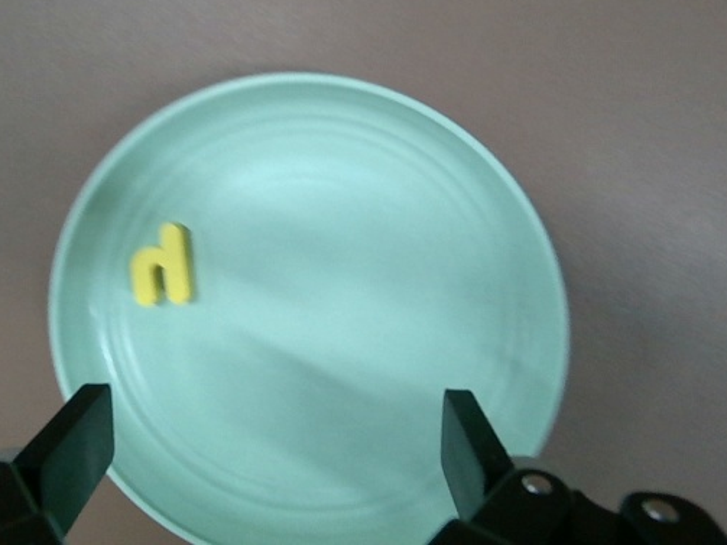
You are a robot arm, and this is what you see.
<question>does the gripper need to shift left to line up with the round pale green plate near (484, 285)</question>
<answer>no</answer>
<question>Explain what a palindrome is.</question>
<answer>A palindrome is a word or phrase that reads the same forwards and backwards, such as "level".</answer>
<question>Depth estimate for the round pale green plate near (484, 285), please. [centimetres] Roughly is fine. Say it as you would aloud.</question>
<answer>twenty-two centimetres</answer>
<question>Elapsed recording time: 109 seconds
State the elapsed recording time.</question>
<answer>109 seconds</answer>
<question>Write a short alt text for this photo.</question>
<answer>A yellow letter-shaped piece sits on a round pale green plate on a brownish surface, with black gripper jaws in the foreground.</answer>
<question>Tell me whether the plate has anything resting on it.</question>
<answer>Yes, there is a small yellow piece resting on the plate.</answer>
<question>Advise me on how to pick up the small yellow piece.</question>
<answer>Grip it gently by its sides.</answer>
